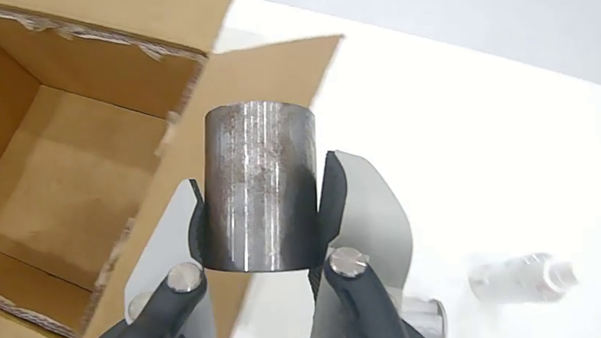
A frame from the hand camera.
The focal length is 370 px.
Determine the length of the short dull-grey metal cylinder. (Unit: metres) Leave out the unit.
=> 0.050
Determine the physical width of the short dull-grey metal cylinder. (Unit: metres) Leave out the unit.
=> 0.034
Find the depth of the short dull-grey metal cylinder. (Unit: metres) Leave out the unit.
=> 0.109
